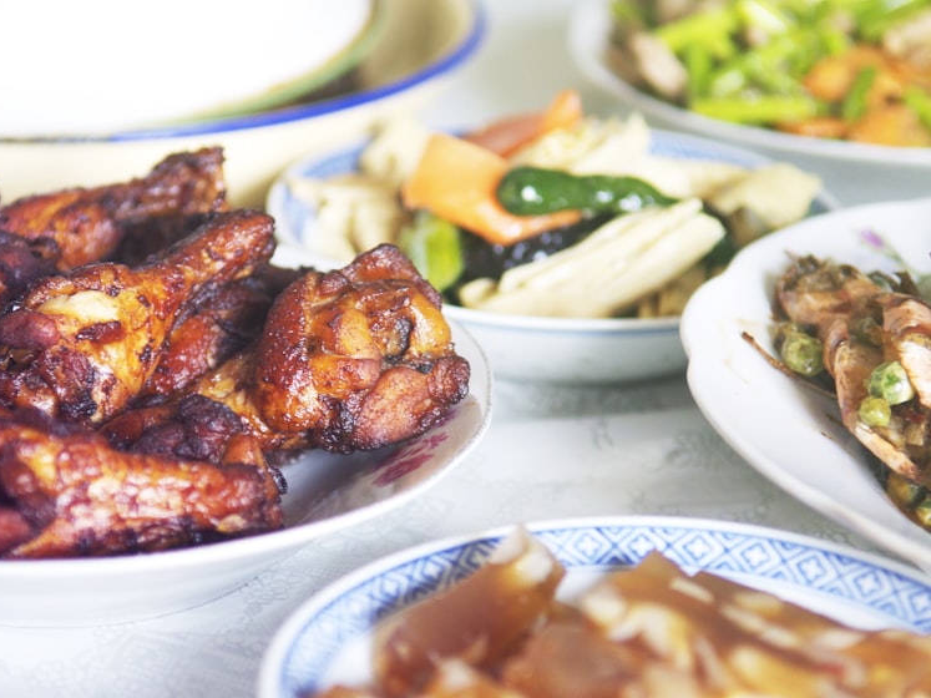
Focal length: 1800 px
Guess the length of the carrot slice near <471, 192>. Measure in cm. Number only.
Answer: 5.4
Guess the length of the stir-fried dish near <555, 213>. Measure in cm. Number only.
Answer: 16.6
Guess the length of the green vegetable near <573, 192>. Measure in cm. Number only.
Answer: 5.7
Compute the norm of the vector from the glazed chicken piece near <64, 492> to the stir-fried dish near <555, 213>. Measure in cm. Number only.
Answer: 22.8
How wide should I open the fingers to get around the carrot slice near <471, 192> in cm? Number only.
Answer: 2.6
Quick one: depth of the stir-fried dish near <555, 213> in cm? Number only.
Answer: 58.1
